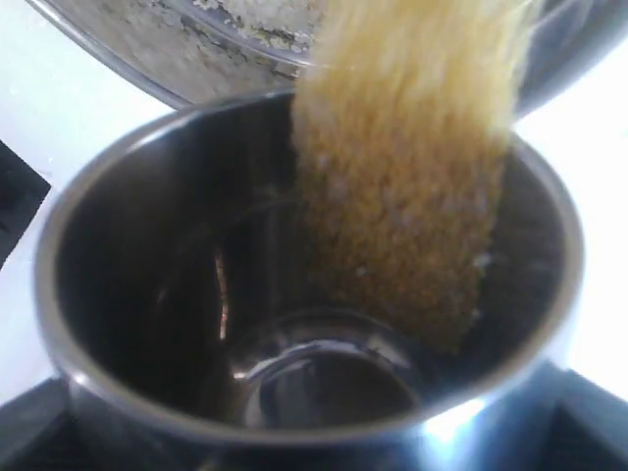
Is distance camera to the point at 608,114 smaller than 7.9 centimetres?
Answer:
no
Say whether the point at 52,44 sits closer to the lens than the point at 275,328 does.
Answer:
no
what is distance between the point at 608,114 and the point at 52,44
I need it in centimetres. Just the number.
Answer:
32.7
Estimate the camera's range to the point at 26,81. I need it in centimetres. Just the number.
Answer:
39.7
How far into the scene is the point at 60,102, counting from the camera (centimetres)? Just the number.
Answer:
40.0
How far back from the lens is the point at 29,97 (centimetres)? Just the number.
Answer:
42.1
